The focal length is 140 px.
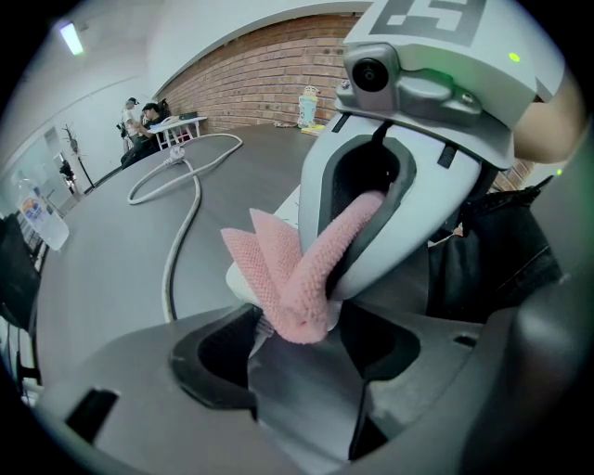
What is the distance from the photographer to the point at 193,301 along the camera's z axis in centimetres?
10.0

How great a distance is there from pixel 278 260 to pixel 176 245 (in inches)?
4.92

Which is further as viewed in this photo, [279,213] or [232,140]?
[232,140]

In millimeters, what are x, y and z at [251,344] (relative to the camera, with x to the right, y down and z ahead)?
(-24, 58, 62)

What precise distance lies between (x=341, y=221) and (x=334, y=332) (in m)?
0.088

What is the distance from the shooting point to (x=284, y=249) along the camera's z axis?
0.332ft

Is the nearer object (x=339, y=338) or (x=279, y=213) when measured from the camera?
(x=339, y=338)

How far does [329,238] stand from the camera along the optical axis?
3.02 inches

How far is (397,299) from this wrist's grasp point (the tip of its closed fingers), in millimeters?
96

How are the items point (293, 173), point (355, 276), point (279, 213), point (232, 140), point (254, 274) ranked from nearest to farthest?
1. point (355, 276)
2. point (254, 274)
3. point (279, 213)
4. point (293, 173)
5. point (232, 140)

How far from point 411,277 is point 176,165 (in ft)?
1.660

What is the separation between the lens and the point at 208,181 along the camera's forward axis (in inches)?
8.72

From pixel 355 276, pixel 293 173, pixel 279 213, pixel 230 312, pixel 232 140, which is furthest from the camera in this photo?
pixel 232 140

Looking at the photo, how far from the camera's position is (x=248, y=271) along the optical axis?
0.324ft

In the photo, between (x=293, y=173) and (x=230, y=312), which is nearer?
(x=230, y=312)

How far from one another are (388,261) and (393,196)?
36 millimetres

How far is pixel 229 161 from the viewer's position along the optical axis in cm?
28.1

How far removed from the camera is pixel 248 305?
65 millimetres

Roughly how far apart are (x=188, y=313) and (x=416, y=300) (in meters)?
0.224

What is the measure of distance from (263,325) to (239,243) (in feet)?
0.212

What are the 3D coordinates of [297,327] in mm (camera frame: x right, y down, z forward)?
(0, 56, 77)

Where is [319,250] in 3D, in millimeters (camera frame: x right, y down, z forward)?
(12, 7, 73)

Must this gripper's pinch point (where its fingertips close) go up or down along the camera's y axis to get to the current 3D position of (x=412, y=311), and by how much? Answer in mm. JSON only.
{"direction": "down", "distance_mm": 25}

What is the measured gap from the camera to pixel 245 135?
452 millimetres

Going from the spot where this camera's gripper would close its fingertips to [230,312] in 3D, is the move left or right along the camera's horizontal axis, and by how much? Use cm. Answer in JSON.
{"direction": "left", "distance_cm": 3.6}

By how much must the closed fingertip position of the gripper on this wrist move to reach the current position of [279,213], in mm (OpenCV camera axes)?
(-26, -76, 30)

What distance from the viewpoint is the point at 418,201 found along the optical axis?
0.198 feet
